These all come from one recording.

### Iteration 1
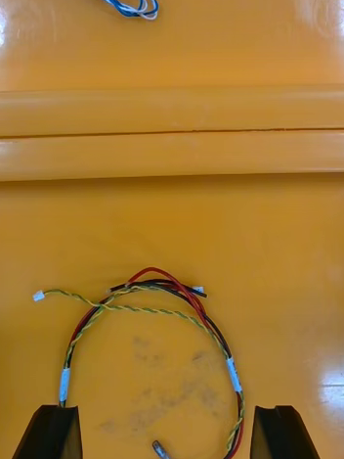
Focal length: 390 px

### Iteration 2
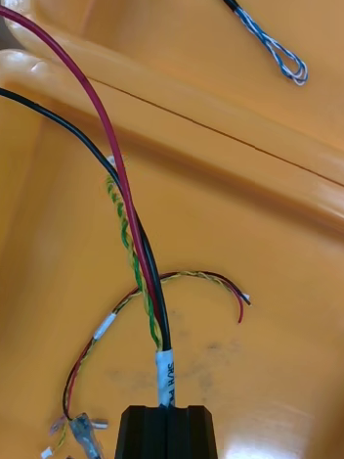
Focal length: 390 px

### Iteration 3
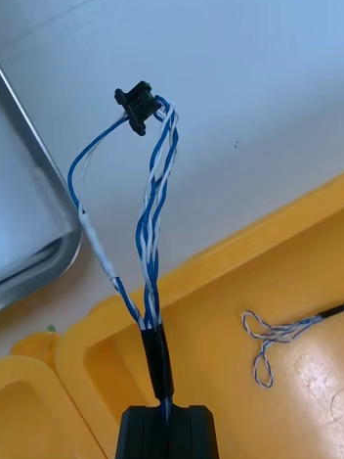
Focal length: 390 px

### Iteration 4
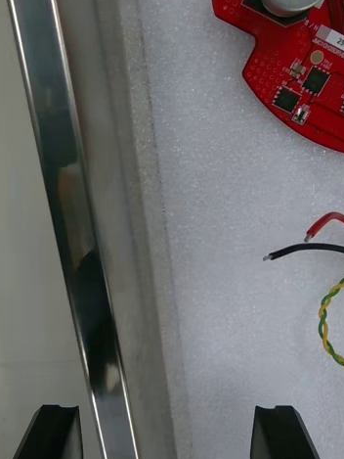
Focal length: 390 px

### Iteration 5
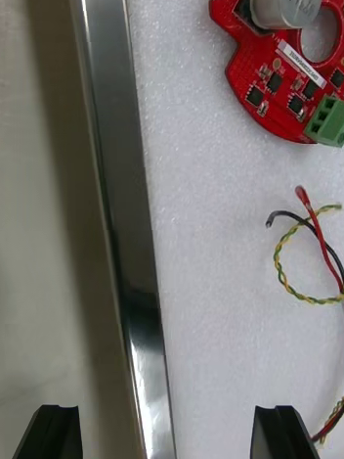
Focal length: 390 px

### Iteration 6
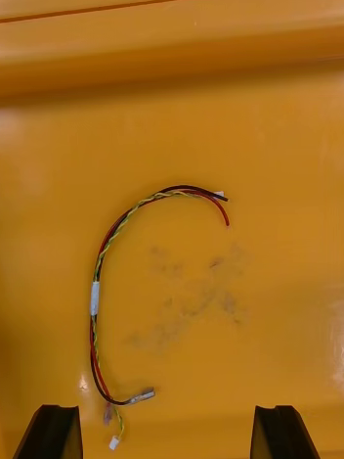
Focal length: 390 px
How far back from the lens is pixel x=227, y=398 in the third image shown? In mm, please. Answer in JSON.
{"estimate_mm": 287}
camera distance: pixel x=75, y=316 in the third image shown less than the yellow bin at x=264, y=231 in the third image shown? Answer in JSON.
{"estimate": false}
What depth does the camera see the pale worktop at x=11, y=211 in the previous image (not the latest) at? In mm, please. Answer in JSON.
{"estimate_mm": 112}
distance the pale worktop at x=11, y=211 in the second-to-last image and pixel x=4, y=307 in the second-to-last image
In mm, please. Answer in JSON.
{"estimate_mm": 31}
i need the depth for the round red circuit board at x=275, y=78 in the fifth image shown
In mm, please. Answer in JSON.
{"estimate_mm": 141}
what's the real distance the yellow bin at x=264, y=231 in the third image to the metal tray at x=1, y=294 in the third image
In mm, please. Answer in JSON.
{"estimate_mm": 170}
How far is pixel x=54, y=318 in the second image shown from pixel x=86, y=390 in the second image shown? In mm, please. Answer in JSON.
{"estimate_mm": 59}
